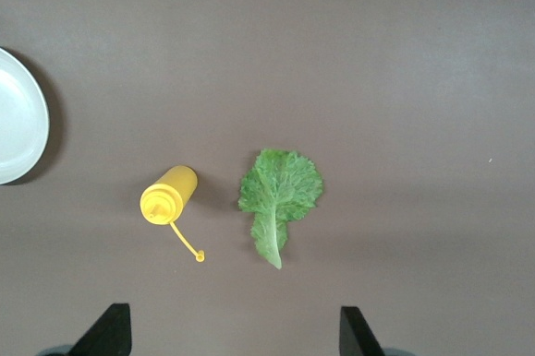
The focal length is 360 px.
Which is horizontally closer to the left edge of the image, the green lettuce leaf or the yellow squeeze bottle seen at (164, 200)? Answer in JSON.
Answer: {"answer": "the yellow squeeze bottle"}
If the yellow squeeze bottle seen at (164, 200) were pushed directly away from the centre of the photo, which way would it move in the image, left or right? Answer in JSON.
Answer: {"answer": "left"}
